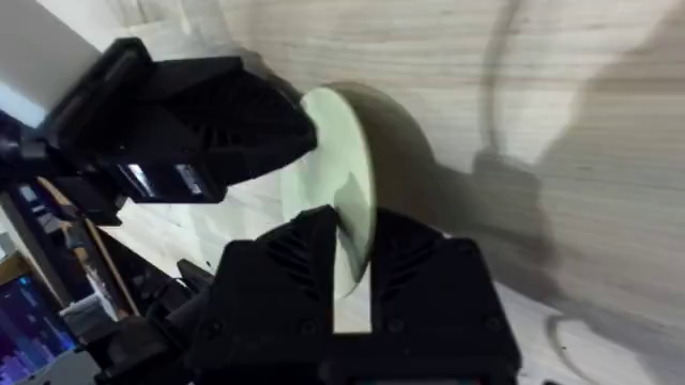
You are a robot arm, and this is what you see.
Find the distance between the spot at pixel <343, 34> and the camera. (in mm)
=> 195
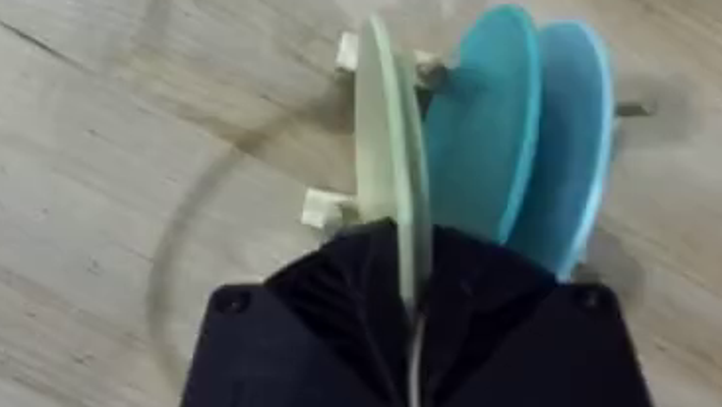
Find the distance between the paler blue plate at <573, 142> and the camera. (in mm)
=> 221
